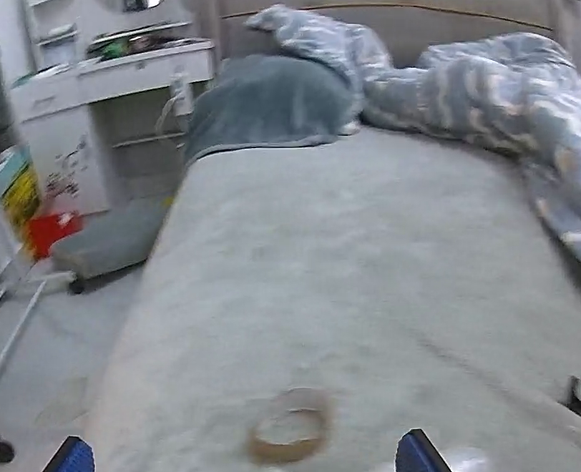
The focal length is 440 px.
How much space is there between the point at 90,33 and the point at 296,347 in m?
1.757

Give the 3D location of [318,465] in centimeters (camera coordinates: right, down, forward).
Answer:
(2.0, 14.5, 25.3)

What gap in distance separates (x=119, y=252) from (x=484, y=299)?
3.825ft

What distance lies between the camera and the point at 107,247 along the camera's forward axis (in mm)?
1315

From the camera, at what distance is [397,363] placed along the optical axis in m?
0.336

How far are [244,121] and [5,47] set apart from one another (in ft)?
3.814

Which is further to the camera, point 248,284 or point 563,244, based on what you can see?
point 563,244

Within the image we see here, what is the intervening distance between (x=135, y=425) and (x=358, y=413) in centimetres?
16.7

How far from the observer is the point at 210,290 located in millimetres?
451

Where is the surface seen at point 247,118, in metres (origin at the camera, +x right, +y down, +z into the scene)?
(-0.094, -0.273, 0.986)

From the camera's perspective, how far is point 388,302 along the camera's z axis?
0.411 metres

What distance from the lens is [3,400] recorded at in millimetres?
856

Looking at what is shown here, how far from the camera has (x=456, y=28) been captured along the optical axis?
1.552 meters

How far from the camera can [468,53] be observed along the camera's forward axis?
1435mm

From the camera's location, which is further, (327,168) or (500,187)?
(327,168)

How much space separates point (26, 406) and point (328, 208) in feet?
2.710

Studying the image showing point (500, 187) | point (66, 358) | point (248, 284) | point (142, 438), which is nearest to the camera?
point (142, 438)

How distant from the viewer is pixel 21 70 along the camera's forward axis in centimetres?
147.8

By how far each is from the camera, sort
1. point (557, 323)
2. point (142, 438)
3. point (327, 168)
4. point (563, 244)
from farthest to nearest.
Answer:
point (327, 168), point (563, 244), point (557, 323), point (142, 438)

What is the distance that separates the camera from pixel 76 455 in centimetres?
8.7

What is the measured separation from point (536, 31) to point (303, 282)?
184.3 cm

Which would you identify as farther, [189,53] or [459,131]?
[189,53]

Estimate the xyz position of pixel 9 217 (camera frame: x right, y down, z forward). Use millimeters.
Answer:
(-989, -104, 1342)
